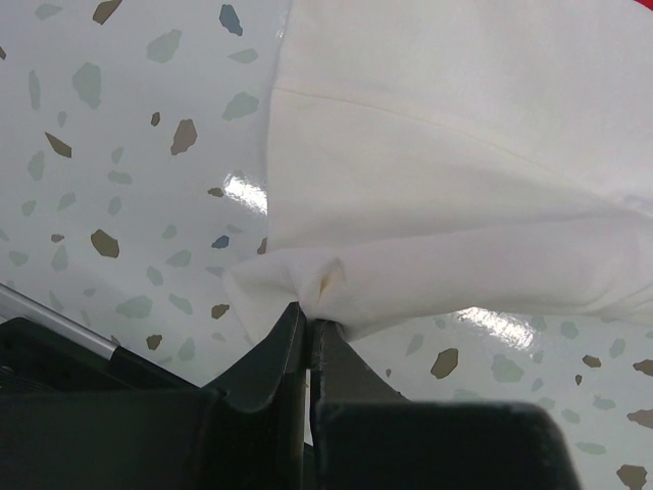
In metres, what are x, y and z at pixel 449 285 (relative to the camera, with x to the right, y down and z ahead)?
(0.058, 0.019, 0.199)

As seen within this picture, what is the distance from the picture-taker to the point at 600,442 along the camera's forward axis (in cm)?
22.4

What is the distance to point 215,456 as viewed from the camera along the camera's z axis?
1.53 inches

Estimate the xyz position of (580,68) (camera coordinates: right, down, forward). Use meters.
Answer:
(0.114, -0.083, 0.182)

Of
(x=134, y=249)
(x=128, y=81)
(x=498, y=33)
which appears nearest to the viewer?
(x=498, y=33)

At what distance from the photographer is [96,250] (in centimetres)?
23.2

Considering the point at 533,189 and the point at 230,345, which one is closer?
the point at 533,189

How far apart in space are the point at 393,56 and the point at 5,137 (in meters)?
0.22

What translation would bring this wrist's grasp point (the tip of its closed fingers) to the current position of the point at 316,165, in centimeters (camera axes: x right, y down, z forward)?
(0.0, -6.7, 5.7)

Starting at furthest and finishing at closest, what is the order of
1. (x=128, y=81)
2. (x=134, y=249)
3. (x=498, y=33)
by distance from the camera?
(x=134, y=249)
(x=128, y=81)
(x=498, y=33)

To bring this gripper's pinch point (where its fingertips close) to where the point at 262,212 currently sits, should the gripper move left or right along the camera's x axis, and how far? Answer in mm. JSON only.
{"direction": "left", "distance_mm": 30}

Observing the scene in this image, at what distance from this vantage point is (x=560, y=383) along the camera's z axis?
0.22 meters

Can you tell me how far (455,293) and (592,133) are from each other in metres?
0.10

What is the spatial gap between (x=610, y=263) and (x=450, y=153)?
0.09 metres

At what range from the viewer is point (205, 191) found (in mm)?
216

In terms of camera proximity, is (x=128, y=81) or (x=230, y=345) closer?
(x=128, y=81)

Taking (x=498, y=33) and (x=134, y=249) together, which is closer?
(x=498, y=33)

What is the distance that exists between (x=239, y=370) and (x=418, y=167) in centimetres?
14.4

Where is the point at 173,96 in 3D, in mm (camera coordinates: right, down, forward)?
(-83, -79, 207)

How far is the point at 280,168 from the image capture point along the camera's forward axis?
20.8cm

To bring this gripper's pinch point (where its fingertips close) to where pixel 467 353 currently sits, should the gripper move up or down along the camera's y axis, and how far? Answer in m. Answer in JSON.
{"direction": "down", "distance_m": 0.034}

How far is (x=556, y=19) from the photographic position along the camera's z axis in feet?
0.59

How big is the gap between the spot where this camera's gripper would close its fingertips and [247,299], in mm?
87

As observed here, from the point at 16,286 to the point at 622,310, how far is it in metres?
0.35

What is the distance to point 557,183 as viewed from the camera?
0.19 metres

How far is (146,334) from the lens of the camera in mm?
241

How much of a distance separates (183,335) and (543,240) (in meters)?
0.21
